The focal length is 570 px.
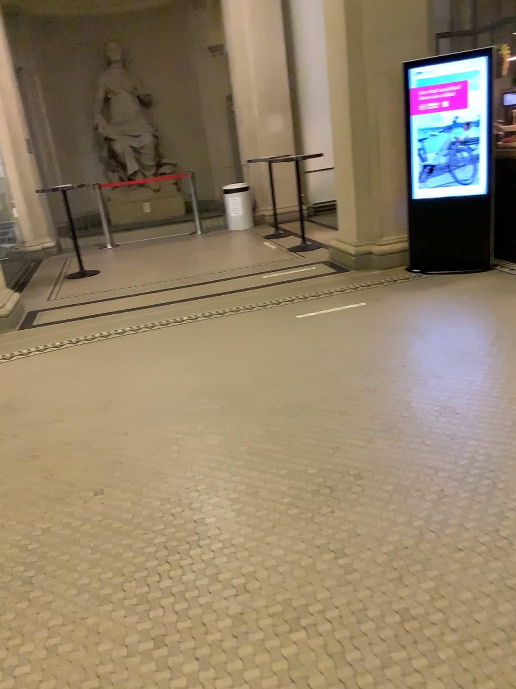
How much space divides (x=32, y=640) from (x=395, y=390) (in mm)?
2056

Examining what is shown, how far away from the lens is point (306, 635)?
163 cm

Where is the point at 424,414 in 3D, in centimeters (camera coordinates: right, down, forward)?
(82, 38, 277)

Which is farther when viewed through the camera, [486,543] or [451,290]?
[451,290]

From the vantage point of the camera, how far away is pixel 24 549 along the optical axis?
2156 millimetres

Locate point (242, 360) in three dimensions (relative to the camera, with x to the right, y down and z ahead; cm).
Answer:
(-10, 16, 376)

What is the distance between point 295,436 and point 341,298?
236cm

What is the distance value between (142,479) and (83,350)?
6.96ft

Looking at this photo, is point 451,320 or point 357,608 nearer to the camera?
point 357,608

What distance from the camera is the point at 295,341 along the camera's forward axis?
3984mm

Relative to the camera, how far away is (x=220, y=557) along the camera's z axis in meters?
1.98

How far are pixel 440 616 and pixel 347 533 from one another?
0.45 m

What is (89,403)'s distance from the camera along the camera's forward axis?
3.39 m

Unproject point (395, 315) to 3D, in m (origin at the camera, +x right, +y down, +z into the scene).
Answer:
(1.04, -0.17, 4.28)

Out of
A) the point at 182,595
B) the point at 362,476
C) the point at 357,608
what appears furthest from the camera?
the point at 362,476

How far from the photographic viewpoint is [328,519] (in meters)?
2.10

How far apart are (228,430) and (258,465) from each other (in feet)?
1.27

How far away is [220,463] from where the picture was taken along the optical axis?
2578mm

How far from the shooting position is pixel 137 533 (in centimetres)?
216

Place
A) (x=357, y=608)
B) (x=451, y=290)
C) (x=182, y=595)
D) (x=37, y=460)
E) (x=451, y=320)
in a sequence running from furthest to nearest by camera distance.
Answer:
(x=451, y=290) > (x=451, y=320) > (x=37, y=460) > (x=182, y=595) > (x=357, y=608)

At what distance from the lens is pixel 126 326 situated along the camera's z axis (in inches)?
193

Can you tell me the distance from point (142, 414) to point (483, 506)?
6.02 feet
